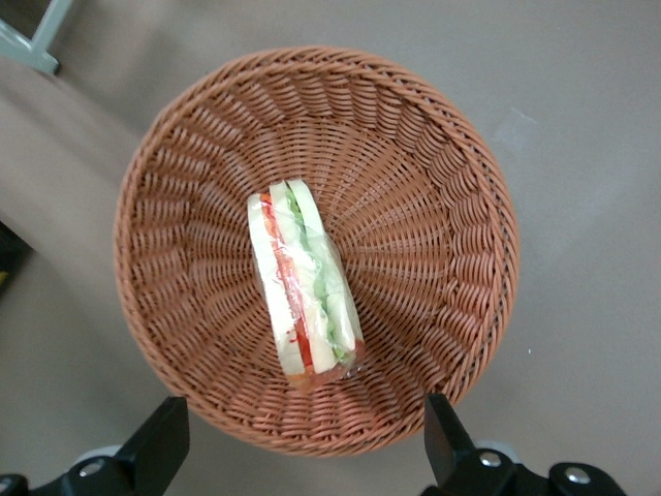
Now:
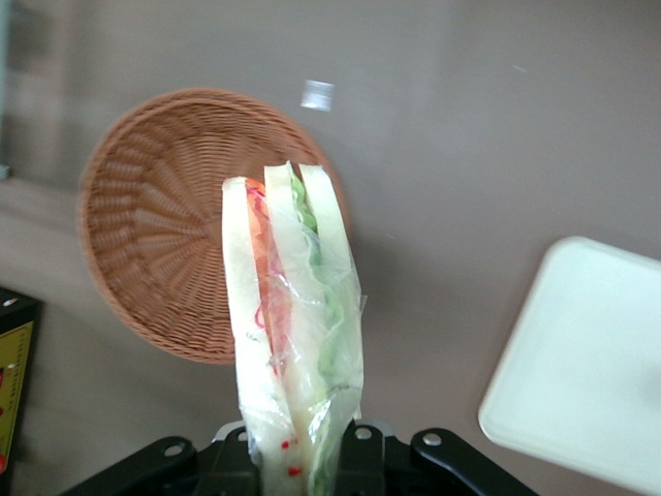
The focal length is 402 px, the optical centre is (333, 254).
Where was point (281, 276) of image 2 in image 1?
moved
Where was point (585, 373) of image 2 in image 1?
out of view
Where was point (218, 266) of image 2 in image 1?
hidden
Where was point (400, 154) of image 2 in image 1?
[592, 253]
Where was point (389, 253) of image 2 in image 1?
[519, 373]
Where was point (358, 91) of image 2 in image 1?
[575, 150]
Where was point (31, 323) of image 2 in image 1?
[5, 275]
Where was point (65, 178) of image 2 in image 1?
[130, 105]
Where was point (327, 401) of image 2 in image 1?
moved
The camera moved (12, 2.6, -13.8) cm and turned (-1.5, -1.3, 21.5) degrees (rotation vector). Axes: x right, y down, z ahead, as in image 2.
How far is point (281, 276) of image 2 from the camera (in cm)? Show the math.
In image 1: it moved, so can't triangulate
Depth ≈ 14.2 cm
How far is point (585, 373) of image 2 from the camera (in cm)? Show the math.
In image 1: out of view, so can't triangulate
Depth ≈ 47.1 cm
